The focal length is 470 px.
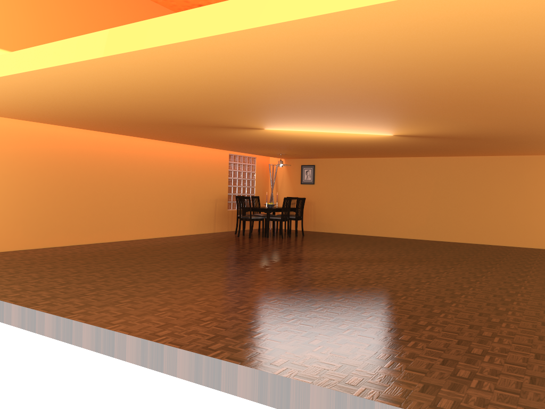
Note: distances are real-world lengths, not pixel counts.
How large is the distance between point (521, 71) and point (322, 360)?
2.20 metres

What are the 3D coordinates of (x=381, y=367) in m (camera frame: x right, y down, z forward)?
(0.57, 0.85, 2.45)

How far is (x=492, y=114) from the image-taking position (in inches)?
182

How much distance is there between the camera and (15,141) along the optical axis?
20.9ft

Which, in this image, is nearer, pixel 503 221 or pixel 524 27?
pixel 524 27

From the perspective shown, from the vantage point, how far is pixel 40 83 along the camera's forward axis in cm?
382

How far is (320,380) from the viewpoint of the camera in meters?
2.26

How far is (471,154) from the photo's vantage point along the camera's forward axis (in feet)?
29.0

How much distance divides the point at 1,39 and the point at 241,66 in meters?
4.67

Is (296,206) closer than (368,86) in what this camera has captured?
No

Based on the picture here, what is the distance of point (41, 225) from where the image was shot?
6.71 m

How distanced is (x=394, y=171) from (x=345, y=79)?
7.04 metres

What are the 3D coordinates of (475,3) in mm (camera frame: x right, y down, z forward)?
(858, -849, 1995)

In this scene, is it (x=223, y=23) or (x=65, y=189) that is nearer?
(x=223, y=23)

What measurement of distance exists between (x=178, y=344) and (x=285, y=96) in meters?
2.27

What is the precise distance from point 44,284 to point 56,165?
10.1 ft

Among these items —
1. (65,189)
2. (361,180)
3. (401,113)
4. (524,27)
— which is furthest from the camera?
(361,180)

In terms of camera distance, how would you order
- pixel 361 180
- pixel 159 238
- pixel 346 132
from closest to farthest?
pixel 346 132, pixel 159 238, pixel 361 180

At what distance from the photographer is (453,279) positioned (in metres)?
5.12

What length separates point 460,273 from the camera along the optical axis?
5.57 metres

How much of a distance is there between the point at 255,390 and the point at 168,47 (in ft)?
6.40

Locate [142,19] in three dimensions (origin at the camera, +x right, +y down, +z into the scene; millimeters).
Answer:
(-2237, -3192, 8146)

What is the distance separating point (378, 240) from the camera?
926 centimetres
